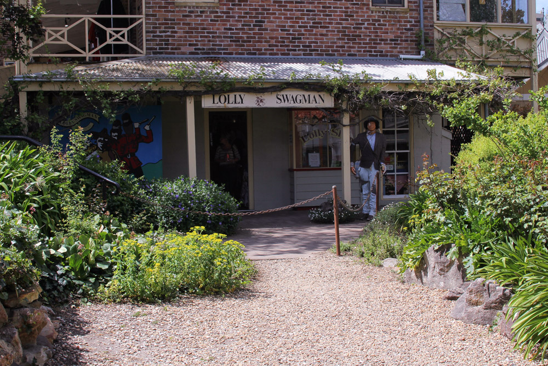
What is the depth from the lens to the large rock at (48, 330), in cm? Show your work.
Edges: (48, 317), (39, 335)
Physical size across the line of sight ≈ 15.2 cm
Apparent size = √((48 − 39)² + (335 − 317)²) = 20 px
Focal length ≈ 520 px
Distance = focal length × physical size ÷ apparent size = 520 × 15.2 ÷ 20 = 395.2 cm
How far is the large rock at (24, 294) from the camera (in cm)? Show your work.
Edges: (3, 304), (42, 289)
Physical size across the line of sight ≈ 29.7 cm
Apparent size = √((42 − 3)² + (304 − 289)²) = 42 px
Distance = focal length × physical size ÷ apparent size = 520 × 29.7 ÷ 42 = 367.7 cm
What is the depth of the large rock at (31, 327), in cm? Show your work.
Edges: (27, 307), (27, 347)
Physical size across the line of sight ≈ 27.8 cm
Apparent size = 347 − 307 = 40 px
Distance = focal length × physical size ÷ apparent size = 520 × 27.8 ÷ 40 = 361.4 cm
